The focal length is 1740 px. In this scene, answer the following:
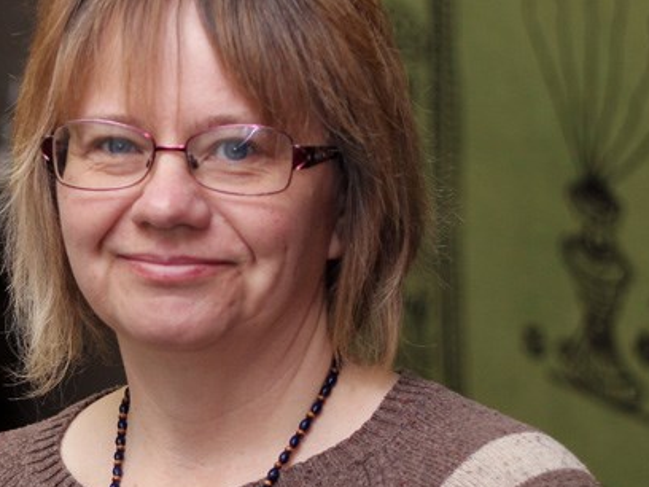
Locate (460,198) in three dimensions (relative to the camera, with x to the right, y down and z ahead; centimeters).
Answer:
(23, -8, 297)

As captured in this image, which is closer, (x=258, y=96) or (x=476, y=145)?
(x=258, y=96)

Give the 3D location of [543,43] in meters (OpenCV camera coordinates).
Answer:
(0.35, -0.32, 2.80)

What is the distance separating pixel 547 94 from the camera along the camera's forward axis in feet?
9.20

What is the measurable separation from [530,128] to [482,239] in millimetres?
215

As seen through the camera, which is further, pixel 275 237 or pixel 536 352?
pixel 536 352

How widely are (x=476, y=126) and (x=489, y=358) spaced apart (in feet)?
1.29

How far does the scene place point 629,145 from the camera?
2.63m

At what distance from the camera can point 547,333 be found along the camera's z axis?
9.35 feet

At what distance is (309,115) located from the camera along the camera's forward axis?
151cm

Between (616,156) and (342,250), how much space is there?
1135 mm

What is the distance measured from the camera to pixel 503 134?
2880mm

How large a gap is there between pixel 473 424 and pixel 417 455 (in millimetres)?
57

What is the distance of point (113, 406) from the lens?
1743 millimetres

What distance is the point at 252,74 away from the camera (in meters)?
1.47

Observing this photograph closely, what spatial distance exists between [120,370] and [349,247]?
140 cm

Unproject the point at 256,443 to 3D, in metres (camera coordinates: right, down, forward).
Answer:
(-0.06, 0.18, 1.58)

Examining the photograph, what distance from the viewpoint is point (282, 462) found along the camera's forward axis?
61.0 inches

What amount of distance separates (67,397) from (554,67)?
1.29 meters

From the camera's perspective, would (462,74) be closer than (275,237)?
No

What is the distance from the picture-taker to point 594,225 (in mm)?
2718
